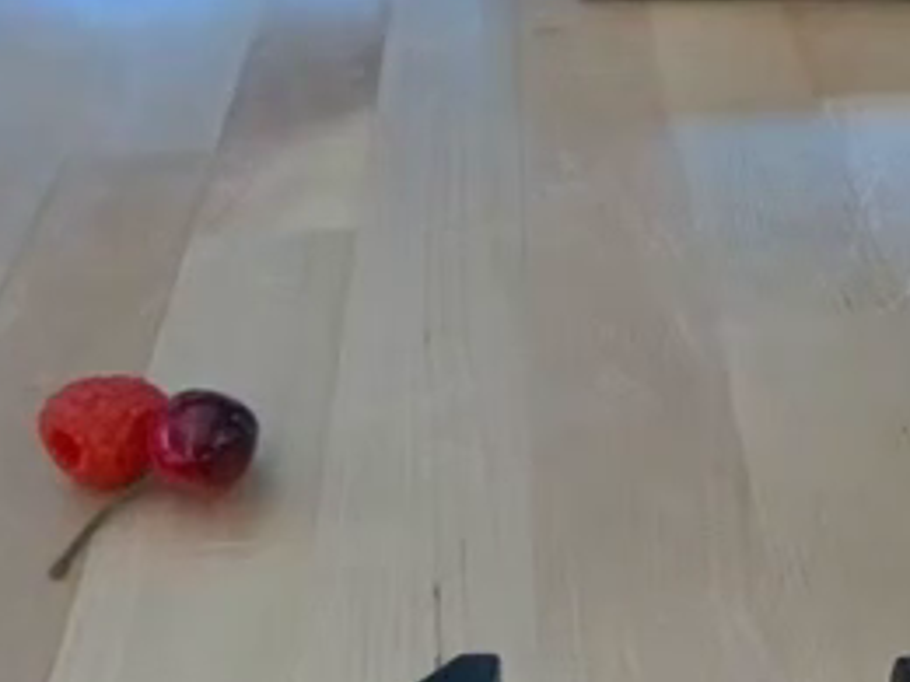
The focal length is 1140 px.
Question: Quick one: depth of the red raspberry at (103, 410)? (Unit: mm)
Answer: The z-distance from the camera to the red raspberry at (103, 410) is 239 mm.

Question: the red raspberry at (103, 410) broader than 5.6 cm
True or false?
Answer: false

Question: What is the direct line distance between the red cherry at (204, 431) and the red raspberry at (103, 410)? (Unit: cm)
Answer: The red cherry at (204, 431) and the red raspberry at (103, 410) sit about 2.3 cm from each other.

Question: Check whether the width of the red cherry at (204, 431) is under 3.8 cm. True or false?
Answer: true

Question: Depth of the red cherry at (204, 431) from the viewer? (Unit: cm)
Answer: In this image, the depth of the red cherry at (204, 431) is roughly 23.6 cm.

